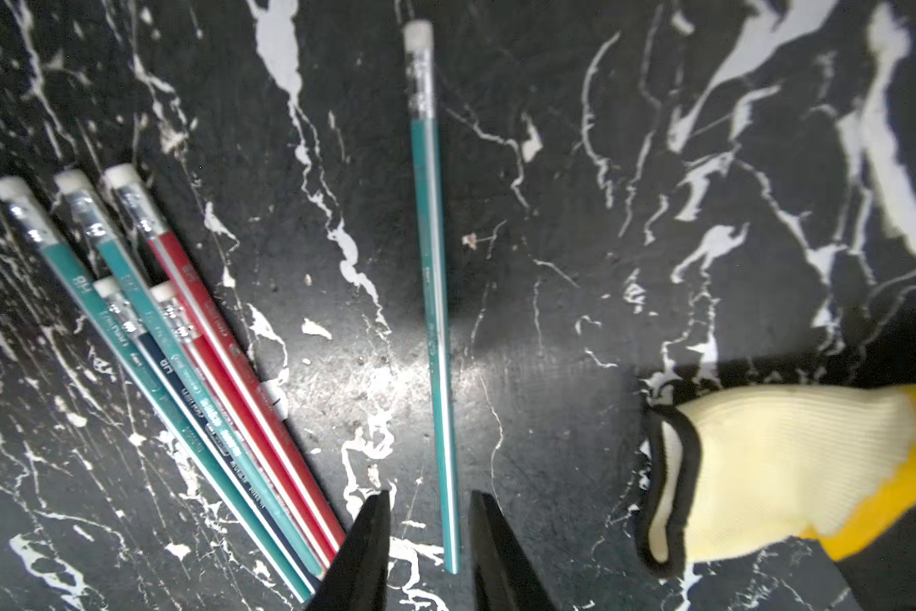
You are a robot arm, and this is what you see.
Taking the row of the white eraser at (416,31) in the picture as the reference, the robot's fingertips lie below it.
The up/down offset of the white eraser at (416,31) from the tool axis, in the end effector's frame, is 0.109 m up.
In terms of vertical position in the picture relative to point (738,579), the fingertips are further up.
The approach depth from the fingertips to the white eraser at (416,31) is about 0.047 m.
